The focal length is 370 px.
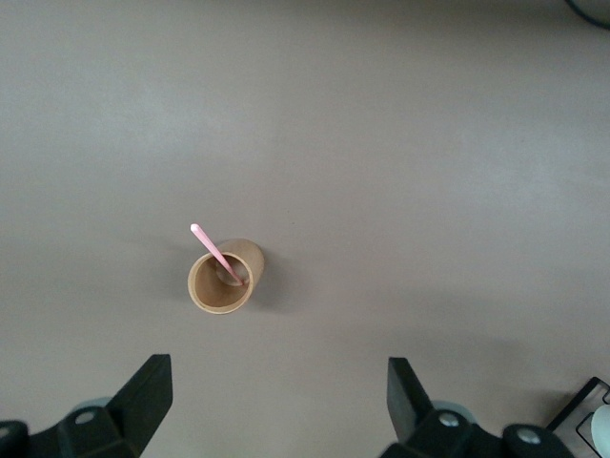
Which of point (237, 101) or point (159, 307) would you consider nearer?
point (237, 101)

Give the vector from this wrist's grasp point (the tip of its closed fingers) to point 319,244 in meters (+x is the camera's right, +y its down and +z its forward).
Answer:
(0.030, -0.037, 0.417)

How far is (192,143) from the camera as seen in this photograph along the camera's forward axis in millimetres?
563

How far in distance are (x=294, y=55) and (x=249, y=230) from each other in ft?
0.891

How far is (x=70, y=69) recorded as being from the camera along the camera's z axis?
0.550 metres

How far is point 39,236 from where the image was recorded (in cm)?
58.1

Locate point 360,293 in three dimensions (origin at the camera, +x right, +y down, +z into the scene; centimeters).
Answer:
(8.5, 10.0, 59.0)

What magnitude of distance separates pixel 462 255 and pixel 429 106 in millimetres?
236

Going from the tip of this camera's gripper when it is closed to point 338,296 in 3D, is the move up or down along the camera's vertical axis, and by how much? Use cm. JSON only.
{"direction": "down", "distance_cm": 4.5}

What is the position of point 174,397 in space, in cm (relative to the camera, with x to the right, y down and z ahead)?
(-22.2, 27.9, 61.3)

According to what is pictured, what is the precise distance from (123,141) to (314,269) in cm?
35.5

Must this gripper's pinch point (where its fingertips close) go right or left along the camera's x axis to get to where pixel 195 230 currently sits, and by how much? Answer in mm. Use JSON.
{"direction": "left", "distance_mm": 103}

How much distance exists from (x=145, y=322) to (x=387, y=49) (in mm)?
571

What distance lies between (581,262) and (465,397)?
287 millimetres

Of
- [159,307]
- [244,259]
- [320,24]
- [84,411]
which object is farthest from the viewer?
[159,307]

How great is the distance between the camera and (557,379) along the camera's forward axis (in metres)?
0.606

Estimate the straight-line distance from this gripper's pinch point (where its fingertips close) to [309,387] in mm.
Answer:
490

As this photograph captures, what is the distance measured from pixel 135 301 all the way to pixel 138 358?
0.098m

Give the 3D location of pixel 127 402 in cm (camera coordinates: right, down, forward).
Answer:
(-5.6, 5.3, 11.4)

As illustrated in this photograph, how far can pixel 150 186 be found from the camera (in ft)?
1.875

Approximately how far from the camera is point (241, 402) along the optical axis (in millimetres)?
614

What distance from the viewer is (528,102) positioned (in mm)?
554

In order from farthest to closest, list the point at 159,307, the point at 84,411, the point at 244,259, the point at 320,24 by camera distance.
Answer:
the point at 159,307
the point at 320,24
the point at 244,259
the point at 84,411

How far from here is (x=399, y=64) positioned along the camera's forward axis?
54.8 cm

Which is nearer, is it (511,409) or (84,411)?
(84,411)

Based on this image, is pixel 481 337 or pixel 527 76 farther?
pixel 481 337

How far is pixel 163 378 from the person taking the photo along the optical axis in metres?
0.143
